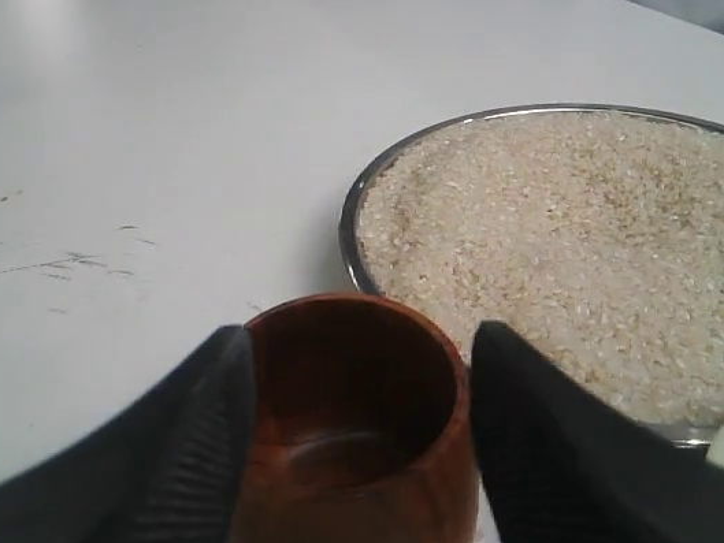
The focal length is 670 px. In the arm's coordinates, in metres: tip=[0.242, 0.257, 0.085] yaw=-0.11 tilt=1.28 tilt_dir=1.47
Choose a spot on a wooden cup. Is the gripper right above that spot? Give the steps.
Wooden cup: at (335, 374)
Where the gripper would land: (362, 523)
Offset right in the image: about -0.007 m
Offset up in the image: about 0.063 m
Image right, in the arm's axes = (cos(yaw), sin(yaw)) = (cos(-0.11), sin(-0.11)) = (0.994, -0.110)
Image up, in the arm's axes = (-sin(yaw), cos(yaw)) = (0.110, 0.994)
Move = offset right * image right + offset up * image up = -0.007 * (0.994, -0.110) + 0.063 * (0.110, 0.994) = (0.000, 0.063) m
New position = tip + move = (0.242, 0.257) + (0.000, 0.063) = (0.242, 0.320) m
Length of the move = sqrt(0.000^2 + 0.063^2) = 0.063 m
Lined up (within 0.02 m)? 0.063 >= 0.02, so no
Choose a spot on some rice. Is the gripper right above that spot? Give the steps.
Rice: at (624, 238)
Where the gripper would land: (362, 523)
Offset right in the image: about 0.120 m
Offset up in the image: about 0.161 m
Image right, in the arm's axes = (cos(yaw), sin(yaw)) = (cos(-0.11), sin(-0.11)) = (0.994, -0.110)
Image up, in the arm's axes = (-sin(yaw), cos(yaw)) = (0.110, 0.994)
Move = offset right * image right + offset up * image up = 0.120 * (0.994, -0.110) + 0.161 * (0.110, 0.994) = (0.137, 0.147) m
New position = tip + move = (0.242, 0.257) + (0.137, 0.147) = (0.379, 0.404) m
Length of the move = sqrt(0.137^2 + 0.147^2) = 0.201 m
Lined up (within 0.02 m)? 0.201 >= 0.02, so no
